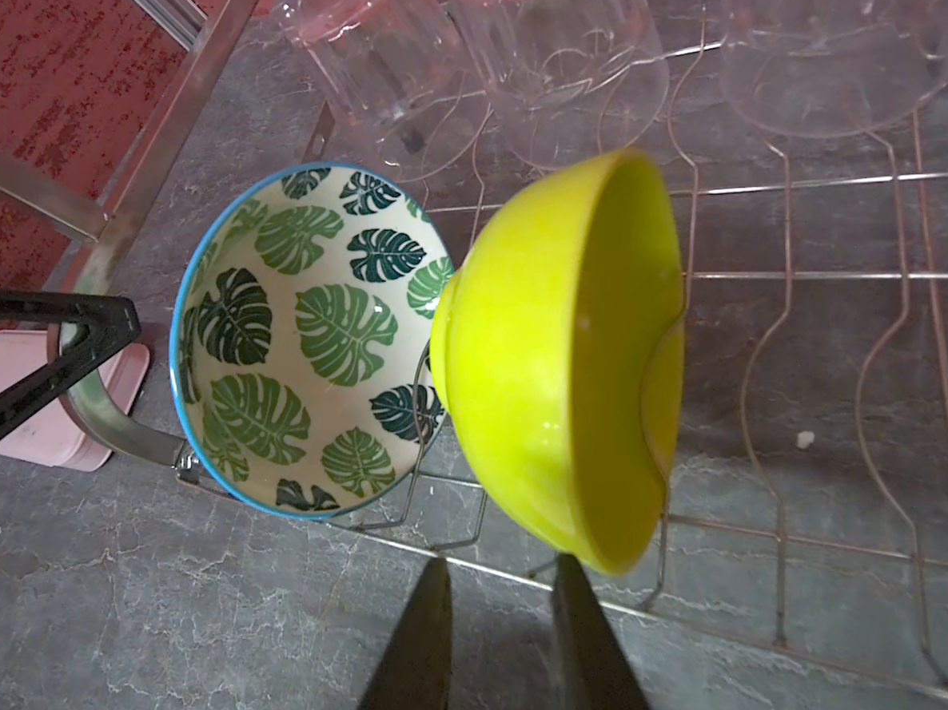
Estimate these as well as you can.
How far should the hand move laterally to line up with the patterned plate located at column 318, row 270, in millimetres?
69 millimetres to the left
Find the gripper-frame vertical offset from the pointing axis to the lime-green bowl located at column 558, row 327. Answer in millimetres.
28 millimetres up
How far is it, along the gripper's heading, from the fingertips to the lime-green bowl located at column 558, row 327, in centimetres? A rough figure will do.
4 centimetres
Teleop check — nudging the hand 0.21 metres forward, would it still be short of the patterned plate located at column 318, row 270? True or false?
False
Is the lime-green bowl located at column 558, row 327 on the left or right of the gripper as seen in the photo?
Right
